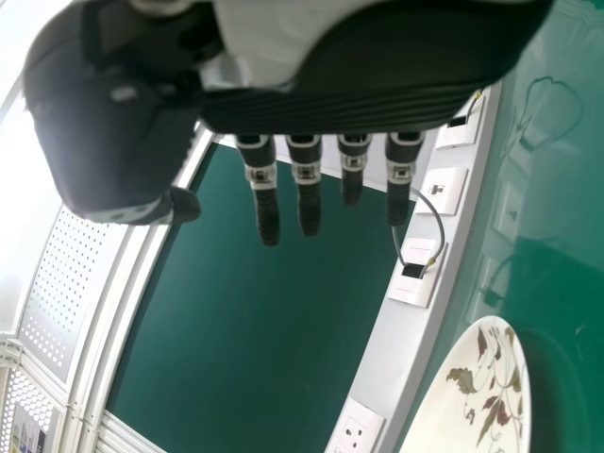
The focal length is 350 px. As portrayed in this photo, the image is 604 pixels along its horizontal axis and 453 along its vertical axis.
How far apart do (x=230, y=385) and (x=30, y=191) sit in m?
0.714

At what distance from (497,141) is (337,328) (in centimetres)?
40.1

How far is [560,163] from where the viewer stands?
0.227 meters

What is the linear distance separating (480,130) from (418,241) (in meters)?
0.215

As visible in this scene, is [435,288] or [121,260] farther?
[121,260]

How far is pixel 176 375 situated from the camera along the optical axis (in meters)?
0.579

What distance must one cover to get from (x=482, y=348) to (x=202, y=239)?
547 mm

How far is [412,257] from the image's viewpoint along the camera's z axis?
55.8 centimetres

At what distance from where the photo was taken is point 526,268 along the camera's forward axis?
0.232 metres

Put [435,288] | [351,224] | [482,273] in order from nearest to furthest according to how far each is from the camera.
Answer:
1. [482,273]
2. [435,288]
3. [351,224]

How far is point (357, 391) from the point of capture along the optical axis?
0.534m

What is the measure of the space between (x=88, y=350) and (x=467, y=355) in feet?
2.327

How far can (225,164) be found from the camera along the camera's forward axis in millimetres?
691

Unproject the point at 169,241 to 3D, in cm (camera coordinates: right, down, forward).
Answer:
(-31.3, 3.9, 65.4)

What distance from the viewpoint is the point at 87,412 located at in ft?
1.831

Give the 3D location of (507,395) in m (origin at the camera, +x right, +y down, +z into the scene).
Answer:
(0.097, 0.095, 0.165)

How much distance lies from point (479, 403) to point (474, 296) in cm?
16.9

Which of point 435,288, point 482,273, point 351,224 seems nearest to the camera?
point 482,273

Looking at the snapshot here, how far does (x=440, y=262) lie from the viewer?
50.2cm

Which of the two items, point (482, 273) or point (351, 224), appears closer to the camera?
point (482, 273)

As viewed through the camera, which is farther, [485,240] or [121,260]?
[121,260]

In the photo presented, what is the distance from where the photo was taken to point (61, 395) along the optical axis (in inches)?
22.47

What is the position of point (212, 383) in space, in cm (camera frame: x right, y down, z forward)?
(-20.6, 28.9, 57.1)
